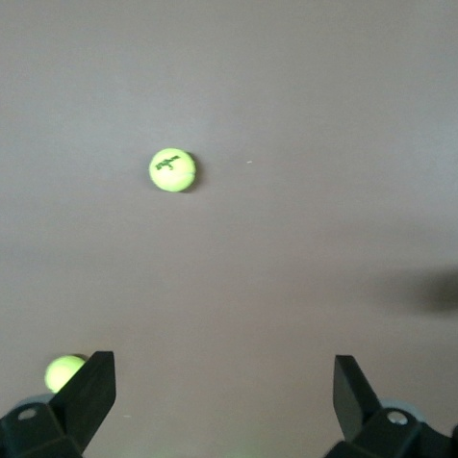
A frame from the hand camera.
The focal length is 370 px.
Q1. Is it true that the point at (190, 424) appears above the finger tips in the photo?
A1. no

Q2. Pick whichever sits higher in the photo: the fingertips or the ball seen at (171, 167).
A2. the ball seen at (171, 167)

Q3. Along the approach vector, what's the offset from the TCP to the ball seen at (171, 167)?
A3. 41.6 cm

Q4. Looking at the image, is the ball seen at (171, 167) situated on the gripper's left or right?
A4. left

